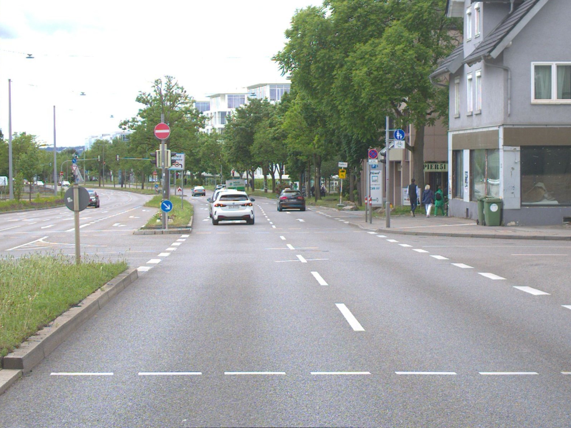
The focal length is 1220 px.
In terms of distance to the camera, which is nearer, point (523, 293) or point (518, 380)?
point (518, 380)

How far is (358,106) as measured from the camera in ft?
198

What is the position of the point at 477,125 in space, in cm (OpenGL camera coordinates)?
(797, 367, -5091)

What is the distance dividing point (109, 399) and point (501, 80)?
127ft

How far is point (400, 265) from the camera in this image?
2469 centimetres

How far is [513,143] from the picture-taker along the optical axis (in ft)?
144

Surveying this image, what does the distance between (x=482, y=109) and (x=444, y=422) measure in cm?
4325

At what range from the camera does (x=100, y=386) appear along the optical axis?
31.8 feet

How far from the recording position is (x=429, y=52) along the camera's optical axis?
58763 mm

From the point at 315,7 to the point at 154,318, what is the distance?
51.9 metres

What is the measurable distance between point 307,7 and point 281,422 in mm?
57466

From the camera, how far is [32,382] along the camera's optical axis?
9.60 m

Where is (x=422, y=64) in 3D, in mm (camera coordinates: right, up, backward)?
(6448, 7026, -57864)

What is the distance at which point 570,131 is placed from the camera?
43.7 meters

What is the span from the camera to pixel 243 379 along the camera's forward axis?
993 cm

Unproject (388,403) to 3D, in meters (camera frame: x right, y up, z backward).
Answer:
(0.74, -1.37, -8.89)

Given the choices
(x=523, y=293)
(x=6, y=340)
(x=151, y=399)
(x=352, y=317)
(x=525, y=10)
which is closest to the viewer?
(x=151, y=399)

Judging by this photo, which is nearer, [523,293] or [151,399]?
[151,399]

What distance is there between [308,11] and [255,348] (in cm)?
5410

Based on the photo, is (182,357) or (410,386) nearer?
(410,386)

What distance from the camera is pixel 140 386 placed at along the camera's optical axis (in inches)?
373

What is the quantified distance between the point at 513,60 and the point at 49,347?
1392 inches

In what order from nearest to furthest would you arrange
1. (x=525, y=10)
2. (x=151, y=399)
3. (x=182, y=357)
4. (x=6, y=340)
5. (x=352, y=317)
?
(x=151, y=399)
(x=6, y=340)
(x=182, y=357)
(x=352, y=317)
(x=525, y=10)
